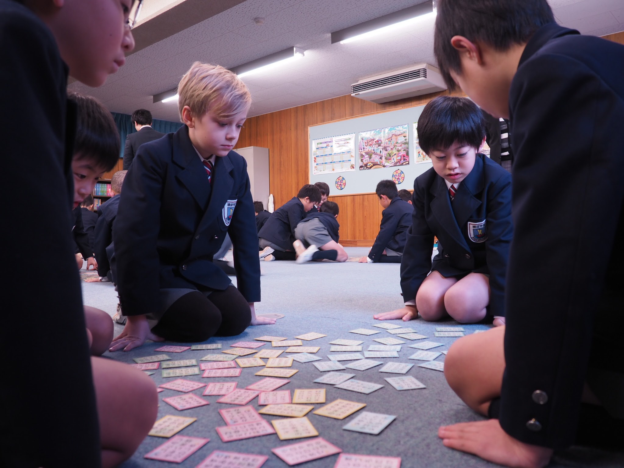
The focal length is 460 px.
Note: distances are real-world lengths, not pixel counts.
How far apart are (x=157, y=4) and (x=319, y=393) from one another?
4998mm

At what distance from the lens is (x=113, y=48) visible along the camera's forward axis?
0.64 m

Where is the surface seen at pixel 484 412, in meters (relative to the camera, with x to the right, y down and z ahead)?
(0.34, 0.36, 0.92)

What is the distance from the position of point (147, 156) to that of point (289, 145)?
299 inches

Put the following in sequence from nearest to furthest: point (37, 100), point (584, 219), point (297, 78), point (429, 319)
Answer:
point (37, 100) < point (584, 219) < point (429, 319) < point (297, 78)

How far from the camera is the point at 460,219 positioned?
6.17ft

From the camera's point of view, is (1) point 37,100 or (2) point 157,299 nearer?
(1) point 37,100

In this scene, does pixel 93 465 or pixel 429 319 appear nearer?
pixel 93 465

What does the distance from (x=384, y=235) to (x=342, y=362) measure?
11.6ft

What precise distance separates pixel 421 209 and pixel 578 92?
1.45 metres

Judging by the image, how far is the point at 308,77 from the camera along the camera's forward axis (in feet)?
22.9

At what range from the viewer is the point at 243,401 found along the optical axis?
1.02 m

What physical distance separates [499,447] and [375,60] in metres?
6.21

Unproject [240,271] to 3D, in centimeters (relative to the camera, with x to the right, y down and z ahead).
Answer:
(-29, 16, 189)

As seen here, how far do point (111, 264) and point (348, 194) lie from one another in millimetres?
6027

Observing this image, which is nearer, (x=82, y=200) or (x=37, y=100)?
(x=37, y=100)

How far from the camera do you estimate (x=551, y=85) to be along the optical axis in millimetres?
621

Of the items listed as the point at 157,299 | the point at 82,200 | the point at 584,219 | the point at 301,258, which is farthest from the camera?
the point at 301,258

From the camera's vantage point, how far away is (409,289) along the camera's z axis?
2006 mm

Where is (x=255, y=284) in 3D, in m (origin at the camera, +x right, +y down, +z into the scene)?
(-0.23, 0.21, 1.91)

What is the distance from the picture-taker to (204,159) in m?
1.74

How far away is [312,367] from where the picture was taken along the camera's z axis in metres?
1.28

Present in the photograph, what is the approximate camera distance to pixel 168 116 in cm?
916
